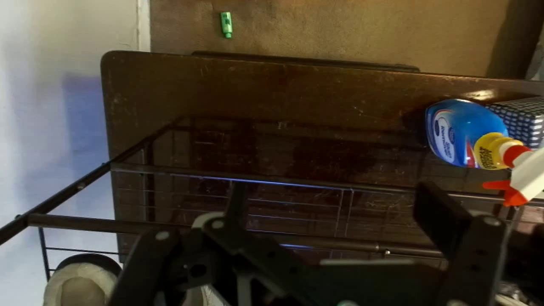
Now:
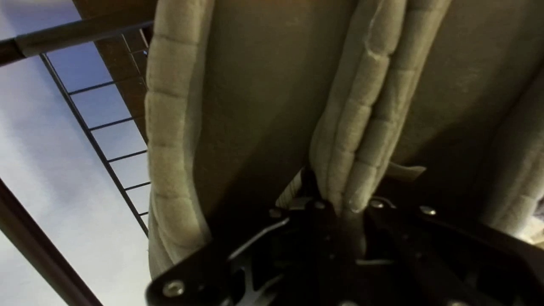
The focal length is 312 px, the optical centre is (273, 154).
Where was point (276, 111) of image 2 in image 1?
out of view
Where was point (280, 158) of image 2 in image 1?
out of view
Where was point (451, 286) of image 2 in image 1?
on the gripper
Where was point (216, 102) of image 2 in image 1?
out of view
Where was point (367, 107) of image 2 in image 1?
out of view
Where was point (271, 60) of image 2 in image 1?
out of view
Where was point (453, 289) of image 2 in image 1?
on the gripper
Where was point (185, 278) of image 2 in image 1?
on the gripper
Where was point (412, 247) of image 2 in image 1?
on the gripper
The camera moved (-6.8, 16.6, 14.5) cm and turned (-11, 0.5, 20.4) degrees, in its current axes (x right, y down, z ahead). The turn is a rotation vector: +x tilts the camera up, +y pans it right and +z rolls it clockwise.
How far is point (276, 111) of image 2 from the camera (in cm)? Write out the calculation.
In image 1: out of view, so can't triangulate
Depth by eye ≈ 13.3 cm
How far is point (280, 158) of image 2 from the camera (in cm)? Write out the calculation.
In image 1: out of view, so can't triangulate
Depth by eye ≈ 14.3 cm
